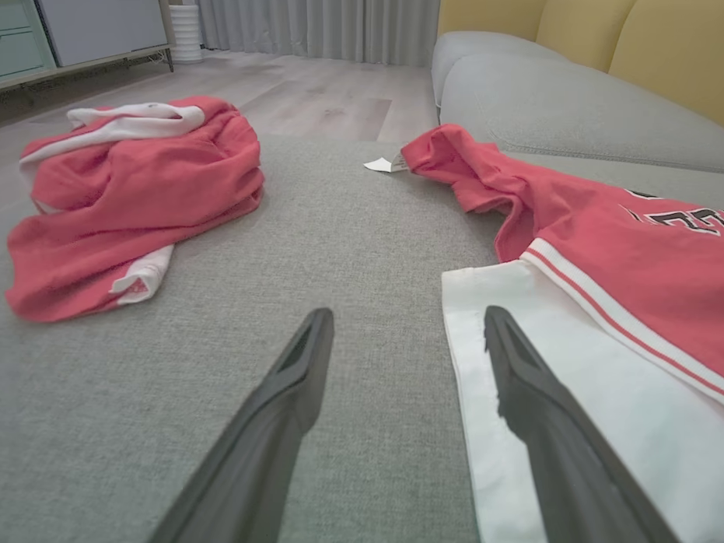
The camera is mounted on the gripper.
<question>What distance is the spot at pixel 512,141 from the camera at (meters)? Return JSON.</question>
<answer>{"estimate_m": 0.603}</answer>
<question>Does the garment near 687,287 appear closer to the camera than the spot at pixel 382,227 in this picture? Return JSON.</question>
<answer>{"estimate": true}</answer>
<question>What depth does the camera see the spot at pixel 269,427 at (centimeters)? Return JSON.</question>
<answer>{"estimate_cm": 7.0}</answer>
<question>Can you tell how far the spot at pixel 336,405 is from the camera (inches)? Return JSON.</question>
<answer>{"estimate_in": 6.2}</answer>
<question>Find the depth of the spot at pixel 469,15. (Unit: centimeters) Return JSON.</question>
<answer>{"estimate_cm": 241.0}</answer>
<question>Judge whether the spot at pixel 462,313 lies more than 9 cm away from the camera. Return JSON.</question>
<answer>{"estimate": true}</answer>
